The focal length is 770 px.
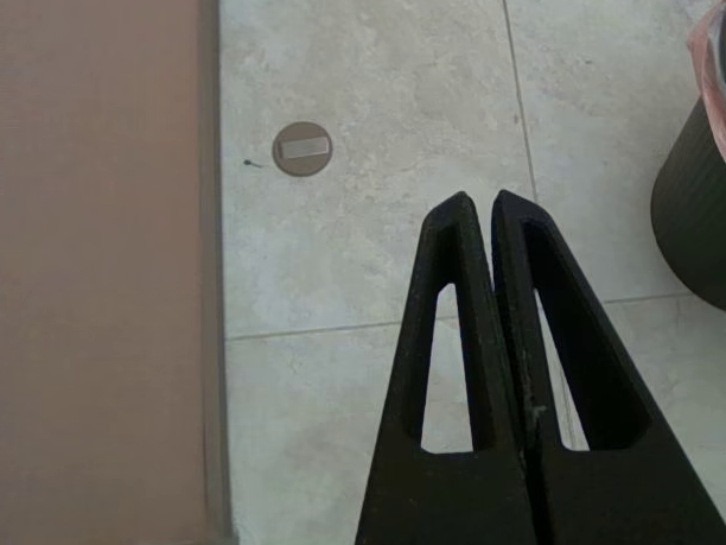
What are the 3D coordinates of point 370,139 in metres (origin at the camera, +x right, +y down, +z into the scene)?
(0.009, -0.132, 0.760)

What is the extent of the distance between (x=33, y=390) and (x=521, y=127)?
1.738ft

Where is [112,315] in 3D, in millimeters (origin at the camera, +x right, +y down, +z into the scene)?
(-150, 25, 478)

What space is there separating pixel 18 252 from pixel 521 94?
0.535m

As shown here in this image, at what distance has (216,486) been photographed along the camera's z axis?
2.055 ft

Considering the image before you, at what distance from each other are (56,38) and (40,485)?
23.6cm

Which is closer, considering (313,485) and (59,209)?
(59,209)

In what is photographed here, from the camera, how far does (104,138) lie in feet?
1.610

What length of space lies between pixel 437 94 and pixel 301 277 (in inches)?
9.06

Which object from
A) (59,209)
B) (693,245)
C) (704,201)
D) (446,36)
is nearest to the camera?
(59,209)

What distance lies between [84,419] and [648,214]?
1.741 ft

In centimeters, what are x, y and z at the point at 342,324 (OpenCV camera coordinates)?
(-1.8, 4.7, 71.0)

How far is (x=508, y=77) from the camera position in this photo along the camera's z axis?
77.0 centimetres

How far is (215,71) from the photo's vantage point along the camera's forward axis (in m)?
0.785

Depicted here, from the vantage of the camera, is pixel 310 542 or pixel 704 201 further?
pixel 310 542

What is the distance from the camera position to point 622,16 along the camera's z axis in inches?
30.86

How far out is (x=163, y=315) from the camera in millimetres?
565

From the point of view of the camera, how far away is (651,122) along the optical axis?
745 millimetres

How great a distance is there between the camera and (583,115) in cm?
75.2

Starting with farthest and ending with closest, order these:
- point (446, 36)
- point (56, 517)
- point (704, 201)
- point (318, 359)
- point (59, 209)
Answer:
point (446, 36) → point (318, 359) → point (704, 201) → point (59, 209) → point (56, 517)

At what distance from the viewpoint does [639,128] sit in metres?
0.743

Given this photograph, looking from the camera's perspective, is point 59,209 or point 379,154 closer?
point 59,209

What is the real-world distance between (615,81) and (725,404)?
1.093 feet
